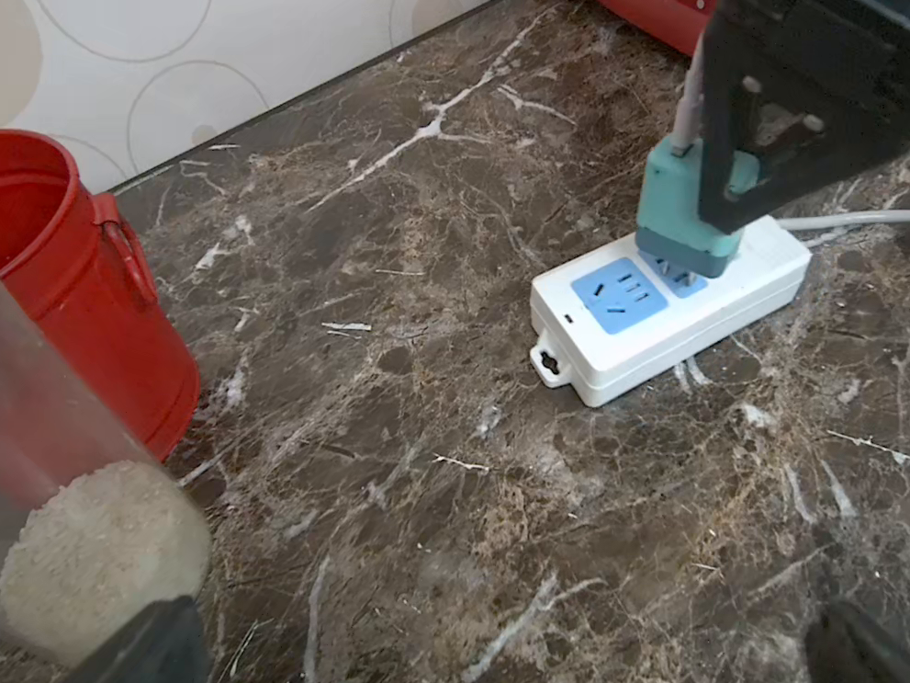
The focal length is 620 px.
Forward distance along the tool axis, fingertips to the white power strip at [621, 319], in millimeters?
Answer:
About 168 millimeters, forward only.
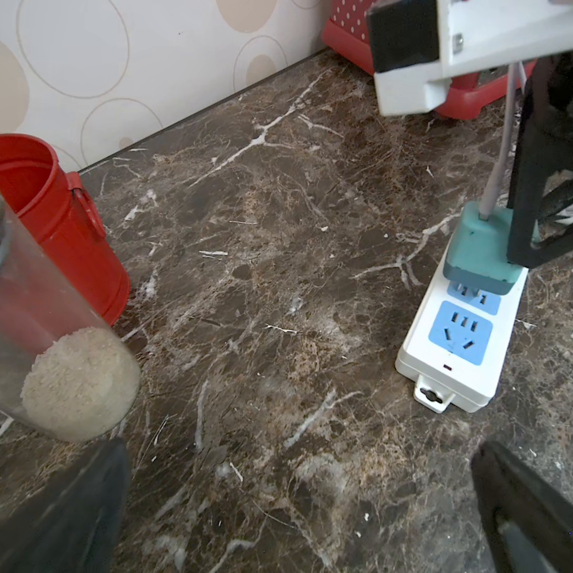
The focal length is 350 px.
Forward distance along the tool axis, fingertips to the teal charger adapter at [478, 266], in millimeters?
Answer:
About 125 millimeters, forward only.
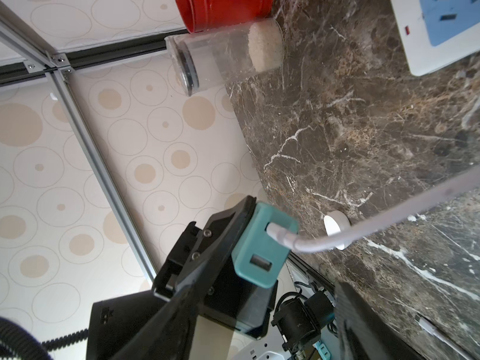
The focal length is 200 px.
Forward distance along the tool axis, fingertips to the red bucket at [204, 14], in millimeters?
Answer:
About 249 millimeters, forward only.
